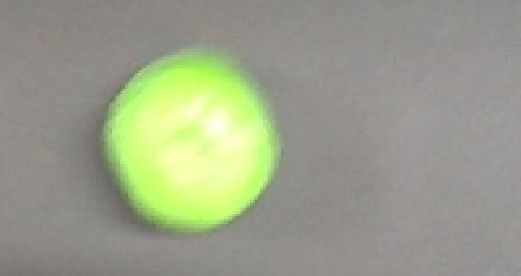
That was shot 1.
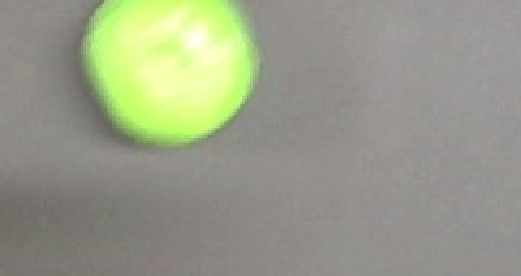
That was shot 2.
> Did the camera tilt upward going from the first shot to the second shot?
no
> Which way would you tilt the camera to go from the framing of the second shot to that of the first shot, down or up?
up
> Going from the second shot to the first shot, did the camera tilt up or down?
up
